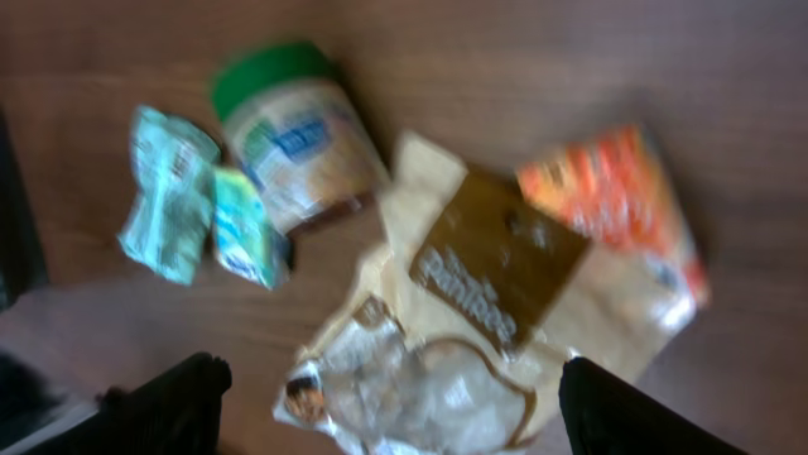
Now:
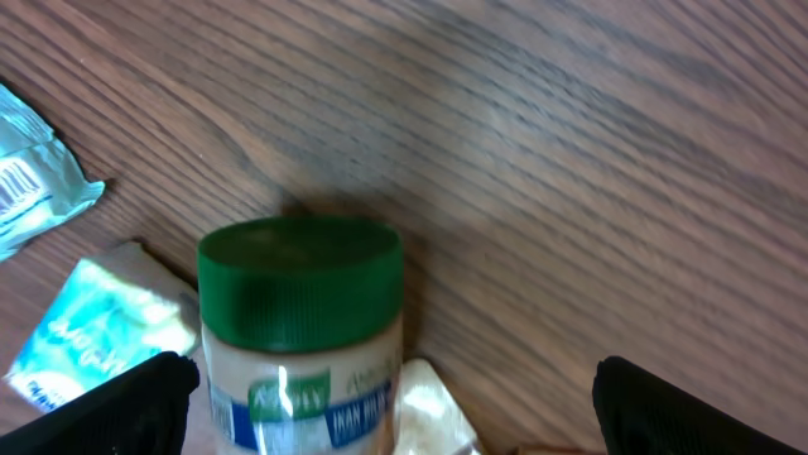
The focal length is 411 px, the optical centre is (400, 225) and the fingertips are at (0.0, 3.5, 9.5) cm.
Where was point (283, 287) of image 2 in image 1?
[226, 77]
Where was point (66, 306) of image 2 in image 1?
[219, 201]
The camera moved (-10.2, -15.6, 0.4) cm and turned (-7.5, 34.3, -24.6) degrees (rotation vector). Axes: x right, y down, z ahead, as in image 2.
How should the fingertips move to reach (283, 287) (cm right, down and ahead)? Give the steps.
Same point in image 1: (226, 77)
Lens distortion: small
Without the rotation = (226, 77) rotated by (7.5, -34.3, 24.6) degrees = (-80, -282)
Parallax in y = -282 - 287 = -569 px
Pixels from centre = -282 - 225 = -507 px
Depth = (focal length * move down - pixels from centre * move ahead) / parallax = (411 * (-15.6) - (-507) * 0.4) / (-569) = (-6411.6 - (-202.8)) / (-569) = -6208.8 / (-569) = 10.9 cm
Right of the camera = (x - centre x) * depth / focal length = (283 - 400) * 10.9 / 411 = -3.1 cm
Down from the camera = (y - centre y) * depth / focal length = (287 - 225) * 10.9 / 411 = 1.6 cm
Offset = (right, down, depth) - fingertips = (-3.1, 1.6, 10.9) - (0.0, 3.5, 9.5) = (-3.1, -1.9, 1.4) cm
Would closing now pinch that exact spot? no
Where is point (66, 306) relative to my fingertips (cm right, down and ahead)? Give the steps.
Same point in image 1: (219, 201)
Lens distortion: small
Without the rotation = (219, 201) rotated by (7.5, -34.3, 24.6) degrees = (-191, -100)
Parallax in y = -100 - 306 = -406 px
Pixels from centre = -100 - 225 = -325 px
Depth = (focal length * move down - pixels from centre * move ahead) / parallax = (411 * (-15.6) - (-325) * 0.4) / (-406) = (-6411.6 - (-130)) / (-406) = -6281.6 / (-406) = 15.5 cm
Right of the camera: about -12.8 cm
Down from the camera: about 3.1 cm
Offset = (right, down, depth) - fingertips = (-12.8, 3.1, 15.5) - (0.0, 3.5, 9.5) = (-12.8, -0.4, 6.0) cm
Would closing now pinch that exact spot? no
